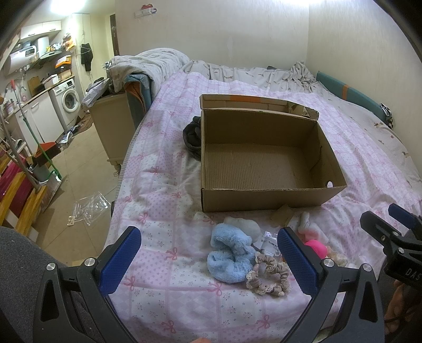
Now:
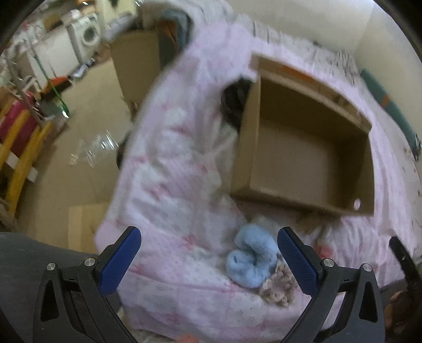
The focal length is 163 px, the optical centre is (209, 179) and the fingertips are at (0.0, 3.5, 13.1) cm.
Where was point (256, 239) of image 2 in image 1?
[224, 233]
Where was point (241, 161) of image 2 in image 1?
[202, 177]
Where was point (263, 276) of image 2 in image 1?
[245, 269]
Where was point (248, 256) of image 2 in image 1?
[225, 253]
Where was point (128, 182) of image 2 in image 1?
[119, 217]
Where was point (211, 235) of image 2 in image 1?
[190, 244]
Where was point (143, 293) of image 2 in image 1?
[136, 302]
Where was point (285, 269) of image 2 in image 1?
[267, 259]
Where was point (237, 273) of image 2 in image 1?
[218, 270]
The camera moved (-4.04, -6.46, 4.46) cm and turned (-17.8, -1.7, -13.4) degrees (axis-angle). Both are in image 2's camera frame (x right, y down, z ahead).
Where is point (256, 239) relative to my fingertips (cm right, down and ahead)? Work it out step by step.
Same point in image 1: (224, 233)
Lens distortion: small
Corrected for the turn = (224, 233) rotated by (17.8, 1.7, 13.4) degrees = (221, 183)
Disparity in y = 183 − 239 = -56 px
Pixels from centre = 183 − 179 = 4 px
Depth = (focal length × move down − pixels from centre × move ahead) ÷ disparity = (163 × (-6.46) − 4 × 4.46) ÷ (-56) = (-1052.98 − 17.84) ÷ (-56) = -1070.82 ÷ (-56) = 19.1 cm
Right of the camera ≈ 6.0 cm
Down from the camera ≈ 7.6 cm
Offset = (right, down, depth) − fingertips = (6.0, 7.6, 19.1) − (0.0, 3.5, 13.1) = (6.0, 4.1, 6.0) cm
Between the fingers? no
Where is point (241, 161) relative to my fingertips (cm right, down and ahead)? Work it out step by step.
Same point in image 1: (202, 177)
Lens distortion: small
Corrected for the turn = (202, 177) rotated by (17.8, 1.7, 13.4) degrees = (213, 124)
Disparity in y = 124 − 161 = -37 px
Pixels from centre = 124 − 179 = -55 px
Depth = (focal length × move down − pixels from centre × move ahead) ÷ disparity = (163 × (-6.46) − (-55) × 4.46) ÷ (-37) = (-1052.98 − (-245.3)) ÷ (-37) = -807.68 ÷ (-37) = 21.8 cm
Right of the camera ≈ 4.5 cm
Down from the camera ≈ -2.5 cm
Offset = (right, down, depth) − fingertips = (4.5, -2.5, 21.8) − (0.0, 3.5, 13.1) = (4.5, -6.0, 8.7) cm
Between the fingers? no
